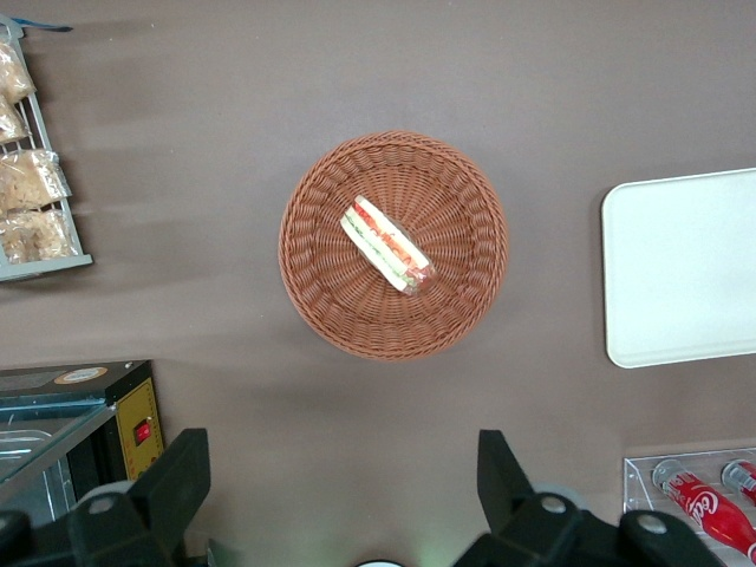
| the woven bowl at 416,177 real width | 0.289 m |
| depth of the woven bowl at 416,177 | 0.614 m |
